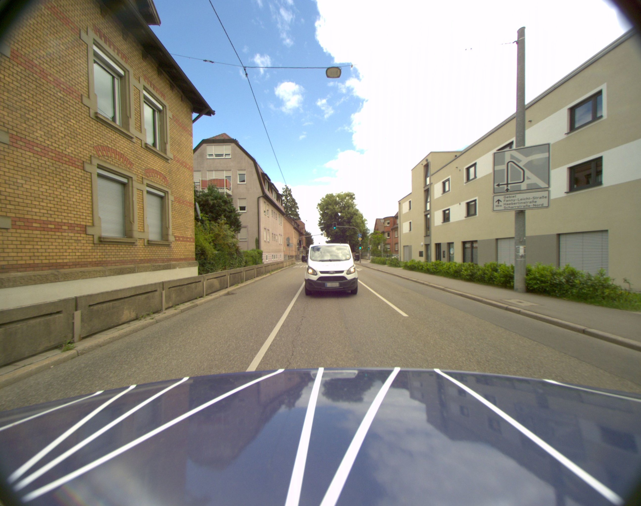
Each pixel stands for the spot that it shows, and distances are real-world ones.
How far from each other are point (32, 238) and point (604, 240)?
1885 cm

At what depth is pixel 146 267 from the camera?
25.4 feet

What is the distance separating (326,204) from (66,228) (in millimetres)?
54293

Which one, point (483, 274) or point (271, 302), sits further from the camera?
point (483, 274)

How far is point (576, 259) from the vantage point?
422 inches

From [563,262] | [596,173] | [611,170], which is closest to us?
[611,170]

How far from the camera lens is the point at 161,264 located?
8457 mm

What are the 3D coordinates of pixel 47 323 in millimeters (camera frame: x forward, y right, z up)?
(3555, -4329, -1069)

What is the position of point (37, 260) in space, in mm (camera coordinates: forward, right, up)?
(4791, -6051, -100)

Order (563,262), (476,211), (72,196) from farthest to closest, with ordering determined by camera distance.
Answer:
(476,211) > (563,262) > (72,196)

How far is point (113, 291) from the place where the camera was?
6.44m

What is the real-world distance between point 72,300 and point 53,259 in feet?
3.38

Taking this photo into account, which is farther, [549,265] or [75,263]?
[549,265]

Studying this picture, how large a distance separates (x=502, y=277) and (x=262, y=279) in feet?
41.1

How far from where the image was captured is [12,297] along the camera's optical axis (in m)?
4.35

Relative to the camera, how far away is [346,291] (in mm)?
8234

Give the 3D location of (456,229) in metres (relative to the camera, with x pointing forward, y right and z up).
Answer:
(20.05, 12.01, 2.34)

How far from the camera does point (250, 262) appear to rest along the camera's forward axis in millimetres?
17885

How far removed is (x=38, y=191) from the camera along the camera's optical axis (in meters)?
4.82

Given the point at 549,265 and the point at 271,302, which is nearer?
the point at 271,302

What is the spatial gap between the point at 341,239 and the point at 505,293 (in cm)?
4885

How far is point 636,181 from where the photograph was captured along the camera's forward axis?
28.0 ft

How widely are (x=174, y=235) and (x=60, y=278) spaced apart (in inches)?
169
